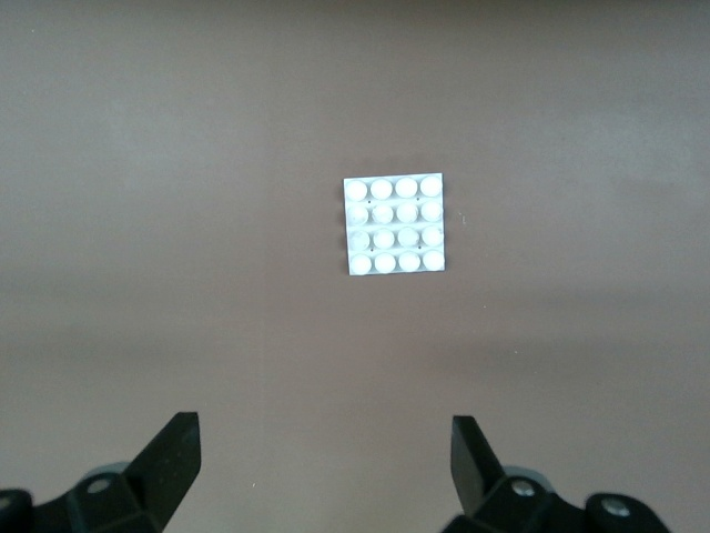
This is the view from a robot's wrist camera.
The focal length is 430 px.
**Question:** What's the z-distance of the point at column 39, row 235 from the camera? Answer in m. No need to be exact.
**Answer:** ~0.58 meters

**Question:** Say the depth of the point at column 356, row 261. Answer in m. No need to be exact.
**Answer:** ~0.58 meters

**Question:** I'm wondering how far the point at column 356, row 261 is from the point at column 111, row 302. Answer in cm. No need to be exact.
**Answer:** ~34 centimeters

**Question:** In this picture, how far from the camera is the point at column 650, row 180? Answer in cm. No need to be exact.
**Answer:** ~56 centimeters

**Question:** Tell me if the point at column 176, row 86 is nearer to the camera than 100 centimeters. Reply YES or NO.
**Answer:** YES

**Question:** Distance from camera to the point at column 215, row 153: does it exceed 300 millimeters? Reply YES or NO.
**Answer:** YES

